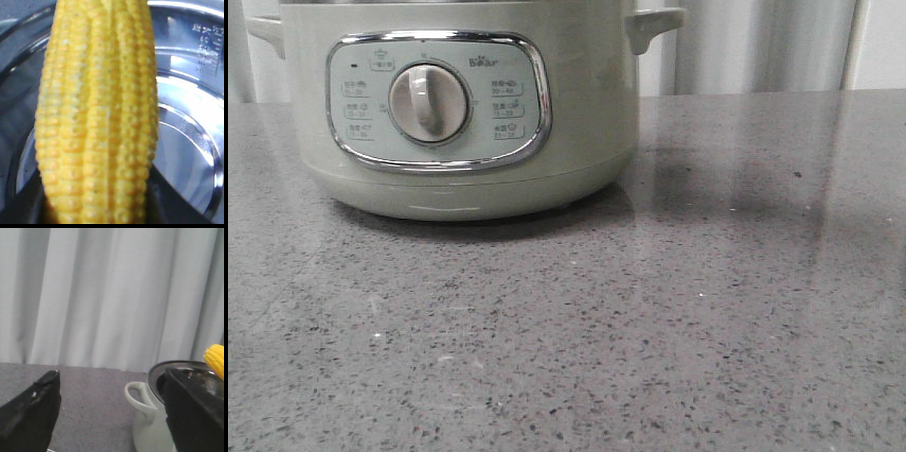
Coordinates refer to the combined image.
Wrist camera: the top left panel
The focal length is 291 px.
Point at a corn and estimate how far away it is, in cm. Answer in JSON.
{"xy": [98, 113], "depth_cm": 8.4}
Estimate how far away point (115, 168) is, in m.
0.081
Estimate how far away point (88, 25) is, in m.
0.096
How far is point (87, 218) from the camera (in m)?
0.077
